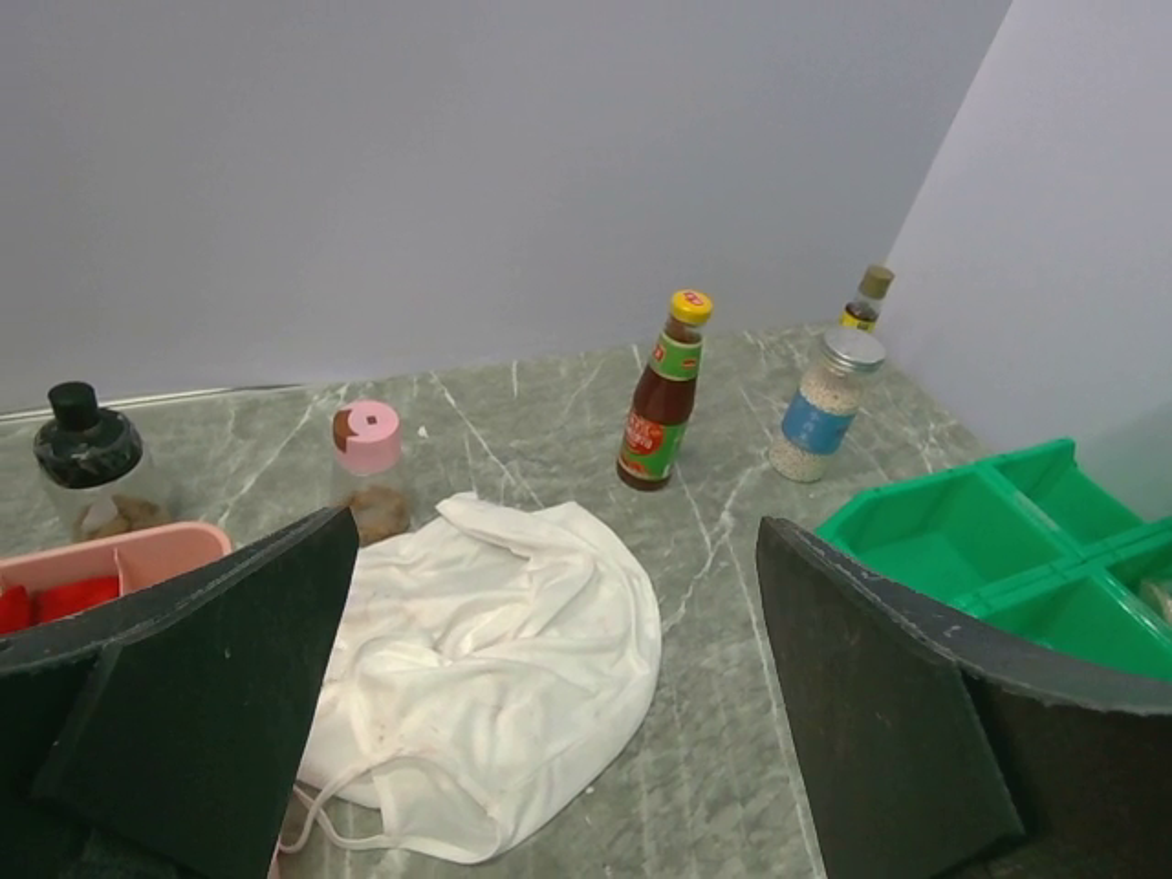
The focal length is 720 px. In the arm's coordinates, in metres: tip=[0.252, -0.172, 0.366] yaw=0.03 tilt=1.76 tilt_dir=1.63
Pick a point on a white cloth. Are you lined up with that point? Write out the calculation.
White cloth: pixel (495, 669)
Spot straight below the gripper: below the image
Gap right in the image: about 0.000 m
Gap up in the image: about 0.167 m
Image right, in the arm's axes = (cos(yaw), sin(yaw)) = (cos(0.03), sin(0.03)) = (1.000, 0.030)
Image up, in the arm's axes = (-sin(yaw), cos(yaw)) = (-0.030, 1.000)
Move = gap right * image right + gap up * image up = 0.000 * (1.000, 0.030) + 0.167 * (-0.030, 1.000) = (-0.005, 0.167) m
Target = tip + move = (0.252, -0.172) + (-0.005, 0.167) = (0.247, -0.005) m
Length of the move = sqrt((-0.005)^2 + 0.167^2) = 0.167 m
Lined up (within 0.02 m)? 0.167 >= 0.02, so no
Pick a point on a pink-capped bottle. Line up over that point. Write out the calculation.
Pink-capped bottle: pixel (368, 486)
Spot straight below the gripper: below the image
Gap right in the image: about -0.111 m
Gap up in the image: about 0.287 m
Image right, in the arm's axes = (cos(yaw), sin(yaw)) = (cos(0.03), sin(0.03)) = (1.000, 0.030)
Image up, in the arm's axes = (-sin(yaw), cos(yaw)) = (-0.030, 1.000)
Move = gap right * image right + gap up * image up = -0.111 * (1.000, 0.030) + 0.287 * (-0.030, 1.000) = (-0.120, 0.284) m
Target = tip + move = (0.252, -0.172) + (-0.120, 0.284) = (0.132, 0.112) m
Length of the move = sqrt((-0.120)^2 + 0.284^2) = 0.308 m
Lined up before the move (within 0.02 m)? 0.308 >= 0.02, so no
